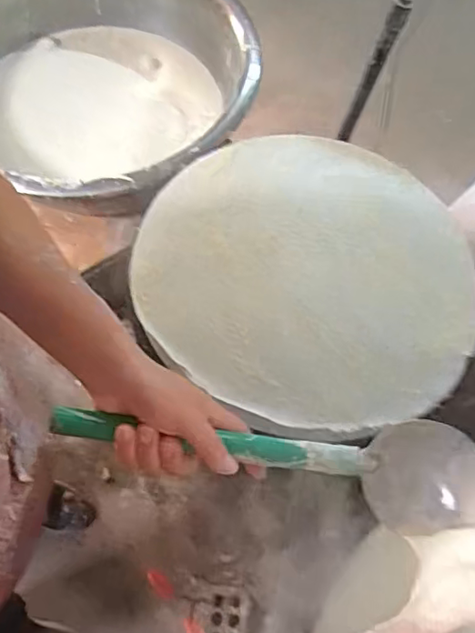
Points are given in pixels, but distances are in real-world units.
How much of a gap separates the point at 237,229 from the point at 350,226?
13.3cm

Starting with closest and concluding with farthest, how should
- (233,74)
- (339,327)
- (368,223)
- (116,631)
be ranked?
1. (339,327)
2. (368,223)
3. (233,74)
4. (116,631)

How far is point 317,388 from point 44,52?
2.595 ft

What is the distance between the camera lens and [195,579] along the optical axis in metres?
1.263

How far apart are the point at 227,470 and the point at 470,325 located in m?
0.354

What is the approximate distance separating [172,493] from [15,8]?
3.418 feet

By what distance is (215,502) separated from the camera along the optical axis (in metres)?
1.335

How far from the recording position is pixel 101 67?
998 mm

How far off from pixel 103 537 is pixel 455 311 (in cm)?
97.5

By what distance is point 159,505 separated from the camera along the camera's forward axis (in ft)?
4.388

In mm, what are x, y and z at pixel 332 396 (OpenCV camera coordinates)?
(95, 79, 592)

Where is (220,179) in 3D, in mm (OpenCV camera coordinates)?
(-20, -166, 700)

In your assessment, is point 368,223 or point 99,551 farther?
point 99,551

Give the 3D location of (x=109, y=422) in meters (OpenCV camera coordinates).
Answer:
(-0.092, 0.076, 0.420)

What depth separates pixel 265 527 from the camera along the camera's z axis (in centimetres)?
130.1

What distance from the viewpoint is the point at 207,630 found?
1.211 metres

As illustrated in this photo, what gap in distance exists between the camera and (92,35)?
1058 millimetres

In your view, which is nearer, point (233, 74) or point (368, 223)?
point (368, 223)

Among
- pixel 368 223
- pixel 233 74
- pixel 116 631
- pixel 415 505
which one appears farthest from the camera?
pixel 116 631

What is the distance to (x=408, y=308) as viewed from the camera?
643 mm

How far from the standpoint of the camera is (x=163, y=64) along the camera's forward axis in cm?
102.1

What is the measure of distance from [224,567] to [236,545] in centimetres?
5.0

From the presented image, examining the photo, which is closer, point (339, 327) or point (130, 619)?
point (339, 327)
